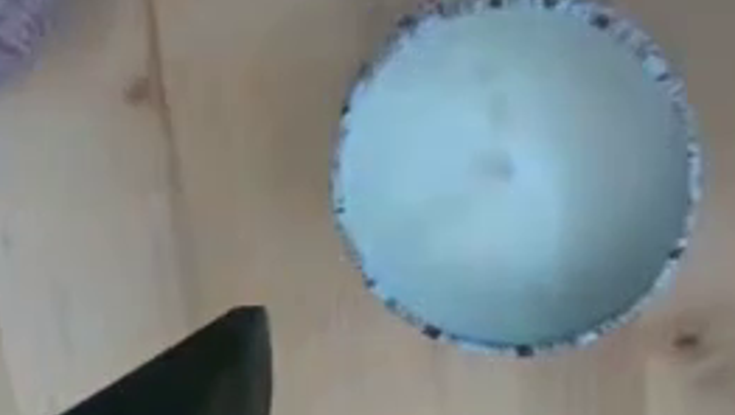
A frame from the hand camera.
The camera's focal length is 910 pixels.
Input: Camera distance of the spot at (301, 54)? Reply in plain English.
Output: About 17.9 cm.
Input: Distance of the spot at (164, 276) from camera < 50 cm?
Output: yes
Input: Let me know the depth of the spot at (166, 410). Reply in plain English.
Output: I'd say 8.0 cm.
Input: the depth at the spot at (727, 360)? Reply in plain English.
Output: The camera is 18.4 cm from the spot at (727, 360).
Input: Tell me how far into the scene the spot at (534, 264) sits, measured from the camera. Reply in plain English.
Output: Approximately 14.7 cm.
